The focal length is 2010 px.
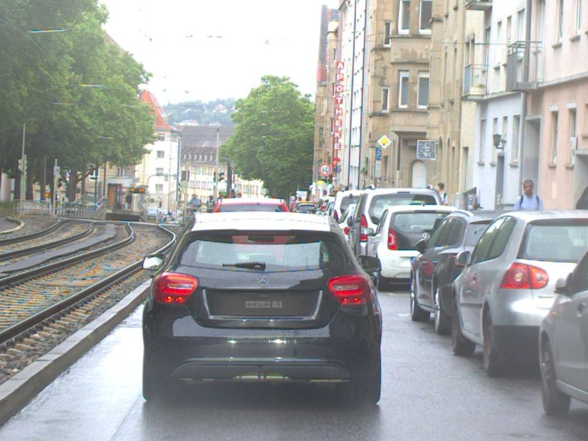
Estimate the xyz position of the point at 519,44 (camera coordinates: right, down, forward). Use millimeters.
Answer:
(6482, -4999, 57931)

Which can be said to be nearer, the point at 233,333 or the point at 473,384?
the point at 233,333

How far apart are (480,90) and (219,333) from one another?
5393 centimetres

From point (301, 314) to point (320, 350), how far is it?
280mm

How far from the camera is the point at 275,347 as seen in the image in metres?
14.0

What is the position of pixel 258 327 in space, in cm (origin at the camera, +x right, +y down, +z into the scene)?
(-24, 73, 1393)

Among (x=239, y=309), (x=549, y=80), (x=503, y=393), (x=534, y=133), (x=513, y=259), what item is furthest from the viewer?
(x=534, y=133)

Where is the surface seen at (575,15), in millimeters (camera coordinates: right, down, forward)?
(6468, -4676, 46370)

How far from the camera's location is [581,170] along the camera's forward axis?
1735 inches

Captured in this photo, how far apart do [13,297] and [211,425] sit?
52.3 feet

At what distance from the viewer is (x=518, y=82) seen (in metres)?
56.4

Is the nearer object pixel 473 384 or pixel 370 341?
pixel 370 341

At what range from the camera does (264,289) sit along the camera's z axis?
14.1 m

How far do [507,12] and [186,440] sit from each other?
47.8m

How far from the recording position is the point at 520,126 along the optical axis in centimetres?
5567

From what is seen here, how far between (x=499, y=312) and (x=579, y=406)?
3.42 meters

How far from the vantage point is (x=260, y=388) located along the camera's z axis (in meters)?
14.2

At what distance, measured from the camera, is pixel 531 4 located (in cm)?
5404

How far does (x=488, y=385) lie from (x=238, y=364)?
11.7 ft

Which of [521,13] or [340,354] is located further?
[521,13]

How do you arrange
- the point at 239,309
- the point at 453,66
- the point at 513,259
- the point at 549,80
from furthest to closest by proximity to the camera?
the point at 453,66
the point at 549,80
the point at 513,259
the point at 239,309

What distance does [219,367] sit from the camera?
46.0 ft

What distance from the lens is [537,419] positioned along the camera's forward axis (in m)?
14.4
